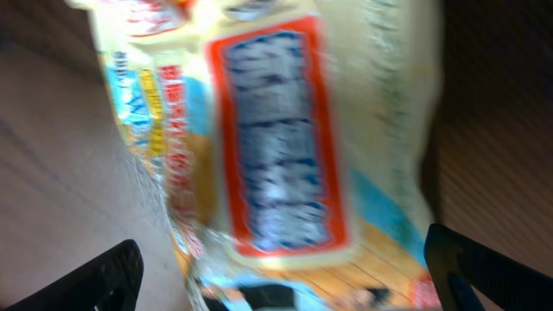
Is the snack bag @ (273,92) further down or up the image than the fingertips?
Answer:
Up.
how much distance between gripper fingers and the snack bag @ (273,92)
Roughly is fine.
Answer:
6 centimeters.
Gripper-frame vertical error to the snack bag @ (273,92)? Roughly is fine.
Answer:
Up: 5 centimeters.
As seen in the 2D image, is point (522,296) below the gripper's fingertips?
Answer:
Yes.
